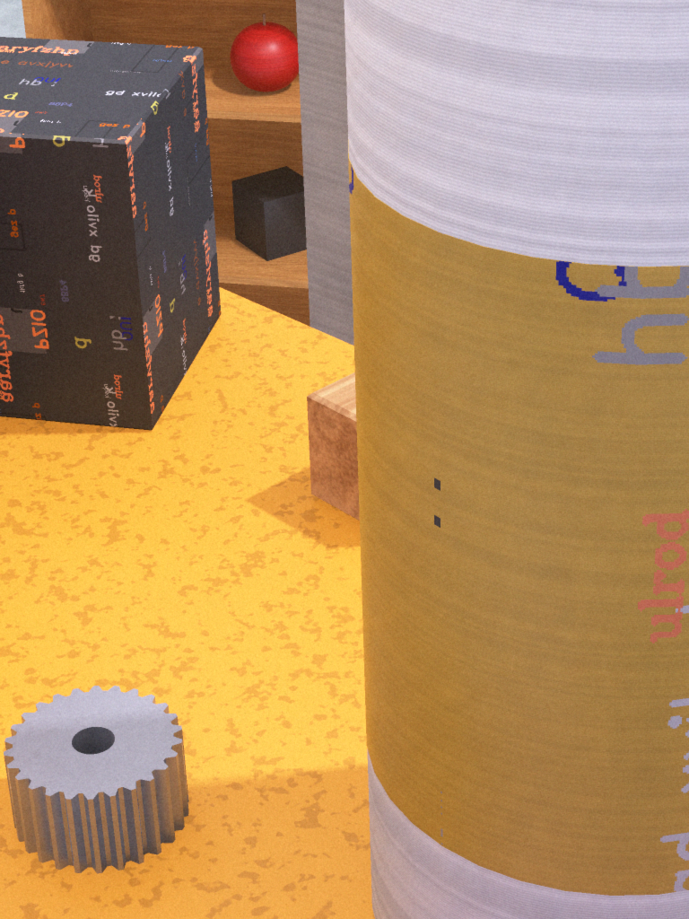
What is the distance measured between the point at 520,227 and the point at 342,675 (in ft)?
0.64

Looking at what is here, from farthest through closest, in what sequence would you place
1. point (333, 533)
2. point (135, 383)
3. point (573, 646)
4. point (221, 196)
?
1. point (221, 196)
2. point (135, 383)
3. point (333, 533)
4. point (573, 646)

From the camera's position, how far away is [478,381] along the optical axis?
0.30 metres

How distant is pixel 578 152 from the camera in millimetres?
271

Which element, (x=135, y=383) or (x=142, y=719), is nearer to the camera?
(x=142, y=719)

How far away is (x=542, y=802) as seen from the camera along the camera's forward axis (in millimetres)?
330

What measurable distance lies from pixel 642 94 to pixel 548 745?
0.361 ft

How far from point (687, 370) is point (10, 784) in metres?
0.18

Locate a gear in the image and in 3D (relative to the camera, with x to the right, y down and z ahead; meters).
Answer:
(97, 778), at (-0.048, 0.062, 0.398)

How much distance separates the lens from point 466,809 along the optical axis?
340 mm

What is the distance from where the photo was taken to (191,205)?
22.25 inches

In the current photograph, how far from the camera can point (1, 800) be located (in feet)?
1.39

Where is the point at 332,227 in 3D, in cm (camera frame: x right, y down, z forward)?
(-0.5, -9.7, 85.6)

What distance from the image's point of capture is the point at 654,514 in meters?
0.30

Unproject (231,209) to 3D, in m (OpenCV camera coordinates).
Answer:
(-0.108, -0.240, 1.961)

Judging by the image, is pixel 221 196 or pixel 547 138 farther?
pixel 221 196

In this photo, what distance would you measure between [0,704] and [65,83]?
0.585ft

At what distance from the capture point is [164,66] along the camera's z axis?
54.9 centimetres
